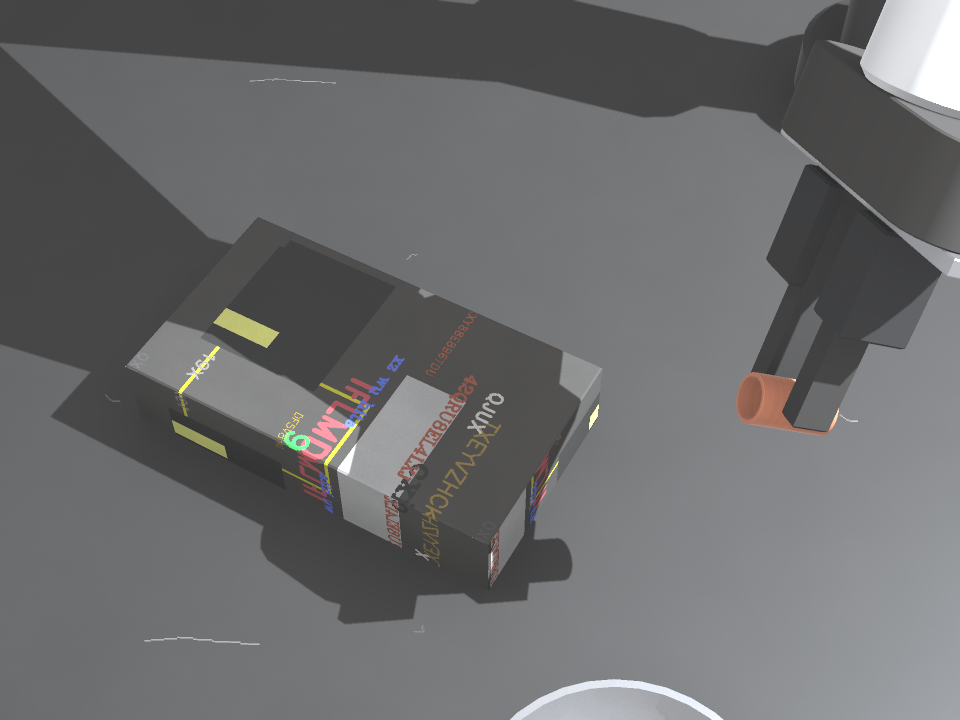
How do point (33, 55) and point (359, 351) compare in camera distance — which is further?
point (33, 55)

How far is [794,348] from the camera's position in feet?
1.728

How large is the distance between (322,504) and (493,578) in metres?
0.080

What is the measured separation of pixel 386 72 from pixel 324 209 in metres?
0.103

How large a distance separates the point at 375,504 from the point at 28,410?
173mm

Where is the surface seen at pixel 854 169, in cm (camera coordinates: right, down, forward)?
(12.0, -6.1, 47.3)

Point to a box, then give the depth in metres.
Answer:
(369,398), 0.612 metres

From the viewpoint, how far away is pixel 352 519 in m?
0.617

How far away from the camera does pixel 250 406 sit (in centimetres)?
60.9

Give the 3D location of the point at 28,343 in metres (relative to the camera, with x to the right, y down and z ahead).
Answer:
(-0.207, -0.008, 0.679)

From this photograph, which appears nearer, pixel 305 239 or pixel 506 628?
pixel 506 628

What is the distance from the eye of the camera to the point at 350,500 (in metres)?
0.605

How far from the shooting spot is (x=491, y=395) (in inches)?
24.12

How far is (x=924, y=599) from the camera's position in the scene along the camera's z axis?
598 mm

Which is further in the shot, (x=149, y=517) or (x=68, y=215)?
(x=68, y=215)

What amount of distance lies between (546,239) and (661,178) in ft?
0.235

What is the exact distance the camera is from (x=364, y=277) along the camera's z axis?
652 mm

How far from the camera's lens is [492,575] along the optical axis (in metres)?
0.596
